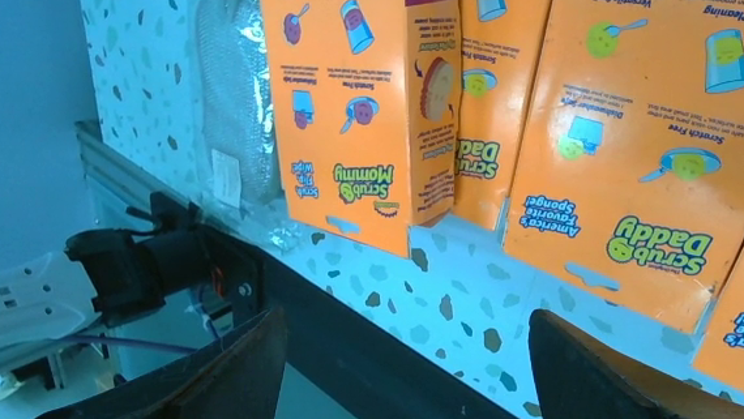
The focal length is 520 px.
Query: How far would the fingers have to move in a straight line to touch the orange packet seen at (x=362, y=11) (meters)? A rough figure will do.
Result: The orange packet seen at (x=362, y=11) sits 0.15 metres from the gripper's fingertips.
